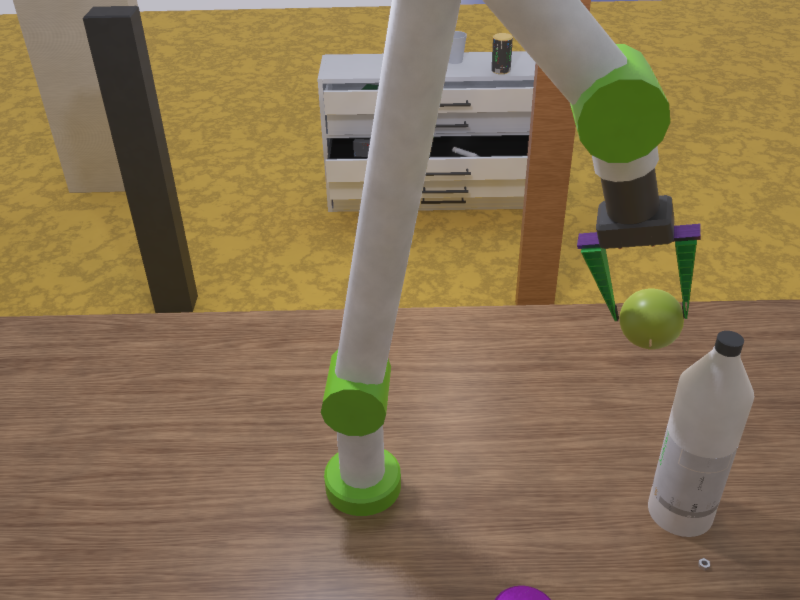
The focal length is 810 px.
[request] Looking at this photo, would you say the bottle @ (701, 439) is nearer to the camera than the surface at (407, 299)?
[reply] Yes
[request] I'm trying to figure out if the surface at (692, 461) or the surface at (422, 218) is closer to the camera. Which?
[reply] surface at (692, 461)
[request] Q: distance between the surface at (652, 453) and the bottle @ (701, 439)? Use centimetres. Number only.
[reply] 23.5
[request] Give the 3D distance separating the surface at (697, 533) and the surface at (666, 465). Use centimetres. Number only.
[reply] 11.9
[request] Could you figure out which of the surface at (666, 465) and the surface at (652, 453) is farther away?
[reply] surface at (652, 453)
